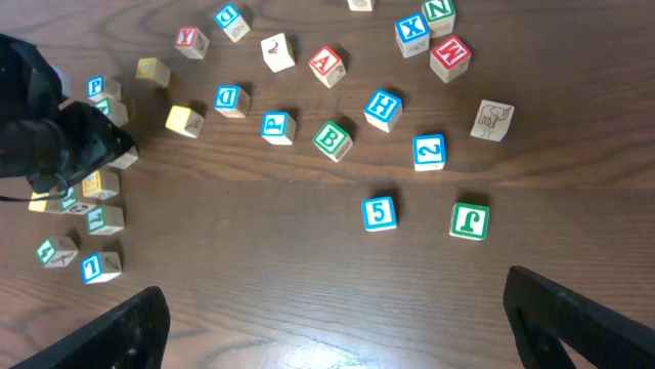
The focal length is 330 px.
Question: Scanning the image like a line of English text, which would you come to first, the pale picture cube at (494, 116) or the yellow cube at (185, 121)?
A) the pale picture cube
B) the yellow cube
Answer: B

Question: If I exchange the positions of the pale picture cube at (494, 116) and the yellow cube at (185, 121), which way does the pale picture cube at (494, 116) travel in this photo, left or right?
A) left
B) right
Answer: A

